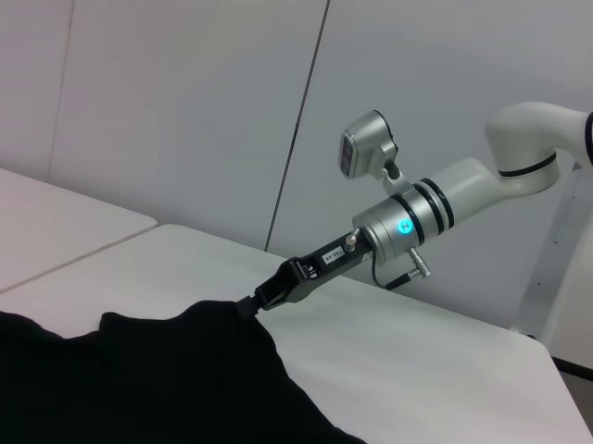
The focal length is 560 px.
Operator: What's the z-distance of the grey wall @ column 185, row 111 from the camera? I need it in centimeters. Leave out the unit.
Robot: 88.0
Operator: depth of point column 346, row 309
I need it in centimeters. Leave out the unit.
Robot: 72.5
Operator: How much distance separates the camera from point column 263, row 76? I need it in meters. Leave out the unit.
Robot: 0.849
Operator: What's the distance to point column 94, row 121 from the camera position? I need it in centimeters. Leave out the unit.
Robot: 90.7
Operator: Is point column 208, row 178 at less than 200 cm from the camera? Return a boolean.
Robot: True
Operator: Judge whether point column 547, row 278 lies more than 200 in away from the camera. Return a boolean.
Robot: False
